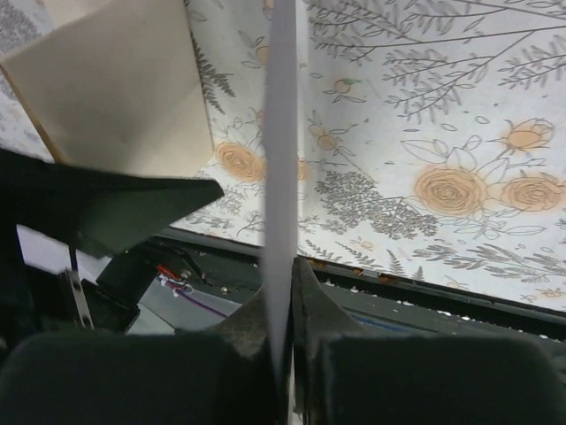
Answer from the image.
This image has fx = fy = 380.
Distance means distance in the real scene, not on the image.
range pixel (96, 197) to pixel (93, 196)	0.2cm.
pixel (221, 54) depth (from camera)	21.4cm.
pixel (93, 196) depth (from camera)	16.7cm.
pixel (118, 270) vs pixel (396, 166) nearer	Pixel (396, 166).
pixel (554, 308) vs pixel (386, 53) farther	Pixel (554, 308).
range to pixel (96, 197)	16.9cm.
